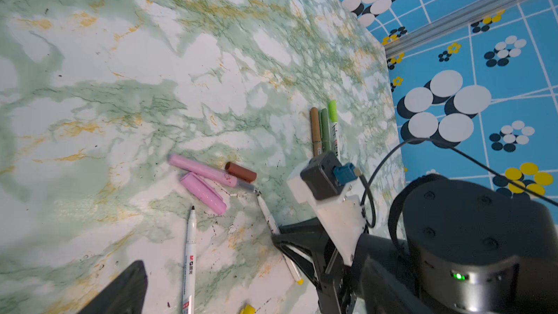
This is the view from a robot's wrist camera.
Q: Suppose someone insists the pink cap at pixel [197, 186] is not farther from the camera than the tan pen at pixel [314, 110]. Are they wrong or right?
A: Right
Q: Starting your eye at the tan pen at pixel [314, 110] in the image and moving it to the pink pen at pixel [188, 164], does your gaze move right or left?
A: Left
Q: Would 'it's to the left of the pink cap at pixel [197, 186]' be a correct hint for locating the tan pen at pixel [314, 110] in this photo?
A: No
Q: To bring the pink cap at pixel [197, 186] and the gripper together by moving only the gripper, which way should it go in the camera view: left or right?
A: Left
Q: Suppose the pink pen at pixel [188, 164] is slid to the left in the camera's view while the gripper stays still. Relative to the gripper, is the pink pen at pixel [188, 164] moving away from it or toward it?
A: Away from it
